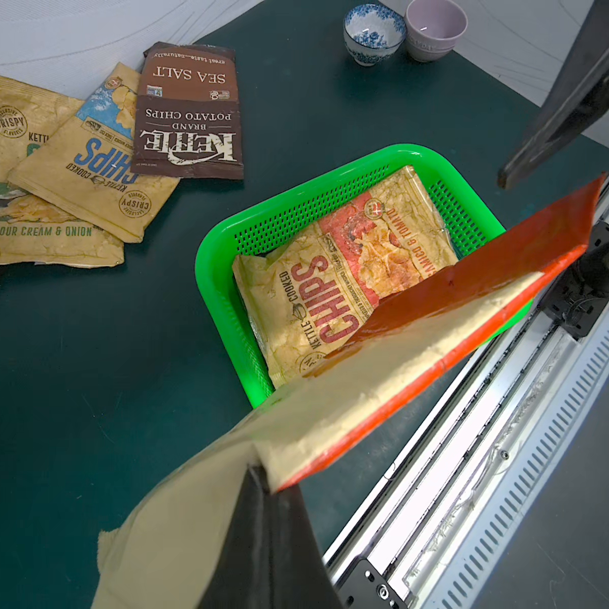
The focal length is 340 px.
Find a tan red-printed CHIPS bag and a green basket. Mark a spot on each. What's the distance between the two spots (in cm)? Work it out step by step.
Tan red-printed CHIPS bag: at (312, 290), depth ≈ 44.0 cm
Green basket: at (251, 233), depth ≈ 43.4 cm
Gap in the image plane ≈ 10.3 cm
Depth gap = 44.0 − 43.4 = 0.6 cm
Straight-line distance = √(gap in the image plane² + depth gap²) = √(10.3² + 0.6²) = 10.3 cm
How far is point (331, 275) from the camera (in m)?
0.447
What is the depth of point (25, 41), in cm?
46.3
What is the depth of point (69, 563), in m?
0.377
